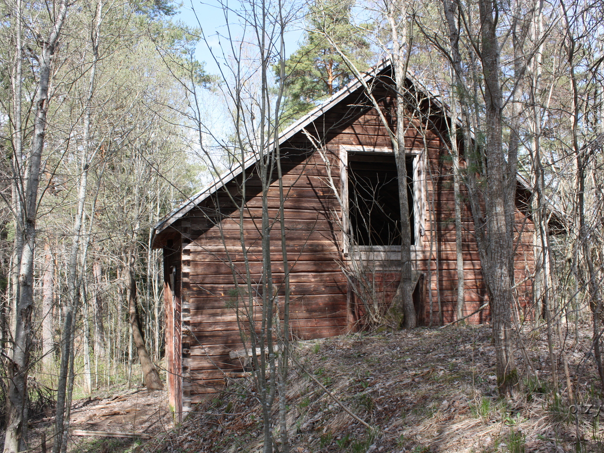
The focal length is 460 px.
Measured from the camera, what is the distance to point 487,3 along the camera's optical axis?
4.22m

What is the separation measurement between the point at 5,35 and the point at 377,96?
6.15 meters

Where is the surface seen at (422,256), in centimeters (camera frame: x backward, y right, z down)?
(-868, 229, 57)

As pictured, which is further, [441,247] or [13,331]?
[13,331]

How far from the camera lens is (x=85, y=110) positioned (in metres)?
7.51

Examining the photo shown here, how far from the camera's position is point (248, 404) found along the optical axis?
7175 mm

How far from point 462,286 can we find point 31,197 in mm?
7155

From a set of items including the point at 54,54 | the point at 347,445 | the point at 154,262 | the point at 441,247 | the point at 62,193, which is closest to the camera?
the point at 347,445

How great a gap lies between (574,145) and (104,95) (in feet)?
41.5

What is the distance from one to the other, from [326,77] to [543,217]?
1821 cm

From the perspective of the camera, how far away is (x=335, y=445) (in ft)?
15.9

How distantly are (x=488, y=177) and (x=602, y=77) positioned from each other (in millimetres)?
1188

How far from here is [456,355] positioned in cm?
601

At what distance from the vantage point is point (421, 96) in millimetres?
9197

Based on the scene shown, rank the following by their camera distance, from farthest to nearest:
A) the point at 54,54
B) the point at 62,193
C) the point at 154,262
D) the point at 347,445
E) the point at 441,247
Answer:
the point at 154,262 → the point at 62,193 → the point at 441,247 → the point at 54,54 → the point at 347,445

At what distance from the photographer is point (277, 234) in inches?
337

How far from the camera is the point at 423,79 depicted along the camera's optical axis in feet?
36.4

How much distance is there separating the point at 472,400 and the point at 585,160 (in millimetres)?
2427

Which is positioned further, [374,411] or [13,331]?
[13,331]

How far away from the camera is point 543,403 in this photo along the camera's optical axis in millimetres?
3939

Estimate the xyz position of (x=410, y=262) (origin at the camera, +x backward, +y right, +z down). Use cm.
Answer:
(-817, 194, 64)

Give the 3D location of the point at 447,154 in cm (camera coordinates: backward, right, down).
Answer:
(-885, 282, -139)
